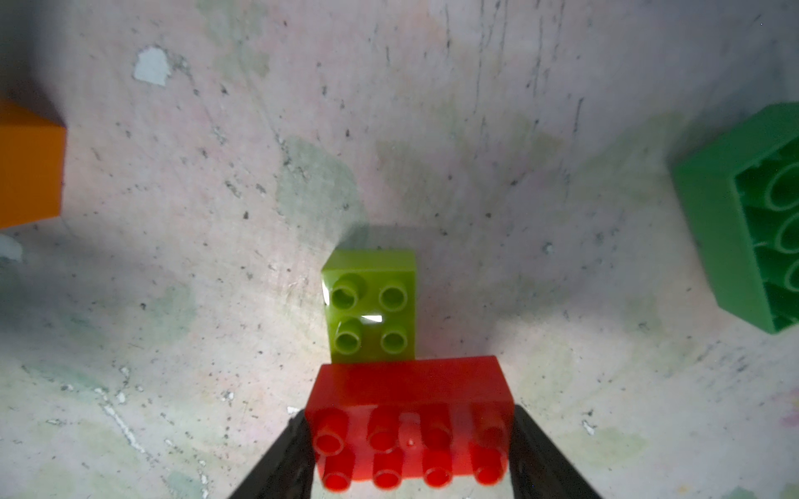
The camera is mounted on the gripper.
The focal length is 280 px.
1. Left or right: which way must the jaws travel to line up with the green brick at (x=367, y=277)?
Left
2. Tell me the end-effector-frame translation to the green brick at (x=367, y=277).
1.1 cm to the left; 4.5 cm up; 1.0 cm forward
